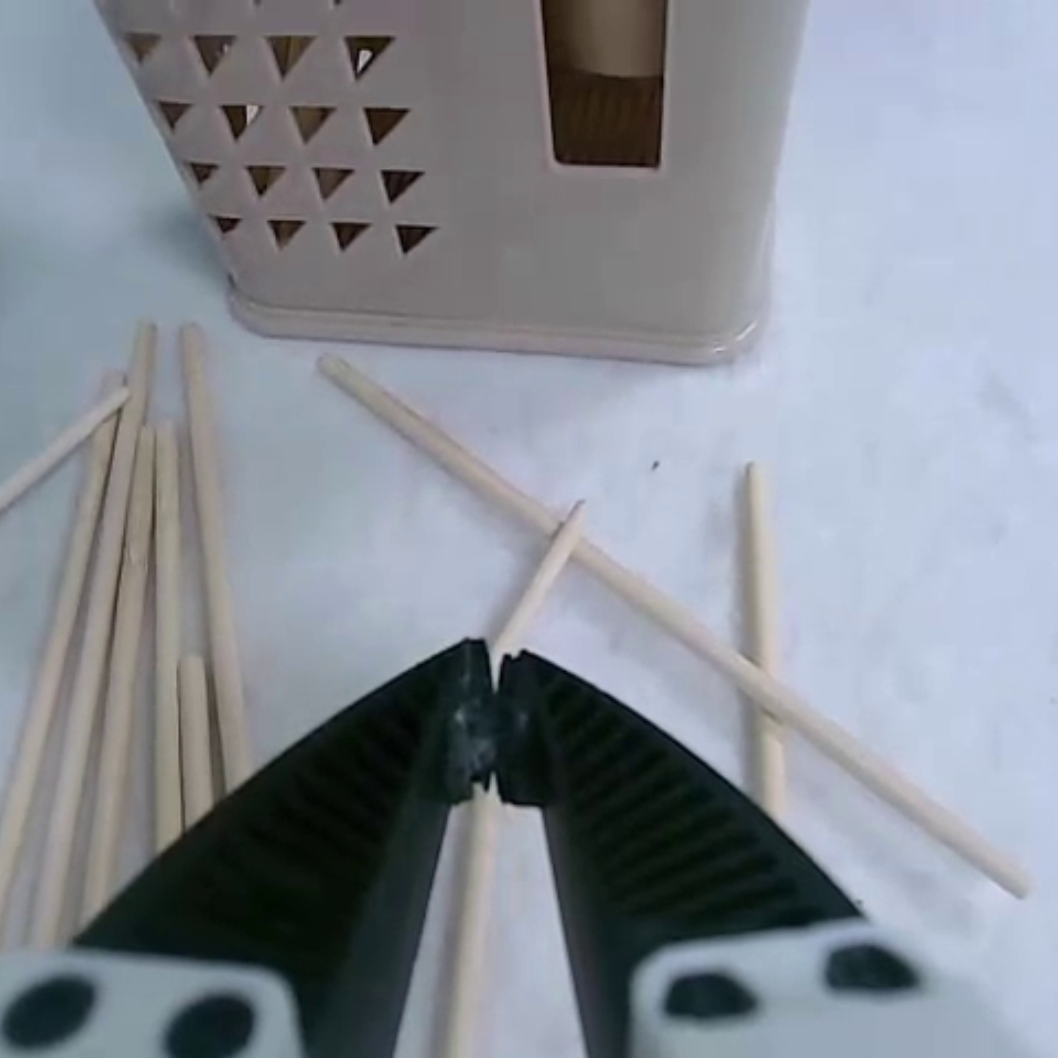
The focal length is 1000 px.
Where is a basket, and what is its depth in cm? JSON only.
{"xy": [463, 177], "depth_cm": 21.7}
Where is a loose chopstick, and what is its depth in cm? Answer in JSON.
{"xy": [543, 580], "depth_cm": 22.4}
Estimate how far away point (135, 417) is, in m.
0.266
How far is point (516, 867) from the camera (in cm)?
19.5
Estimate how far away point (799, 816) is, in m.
0.196
